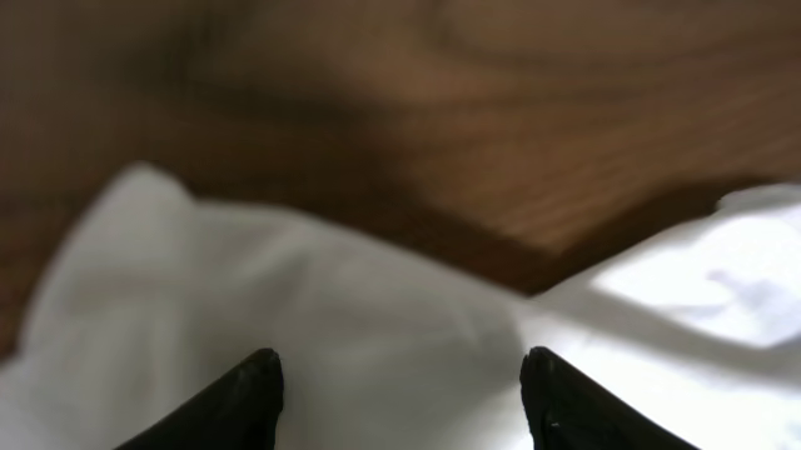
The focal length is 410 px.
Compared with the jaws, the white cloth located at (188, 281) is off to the left.
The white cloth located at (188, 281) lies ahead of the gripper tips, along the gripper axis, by 31mm.
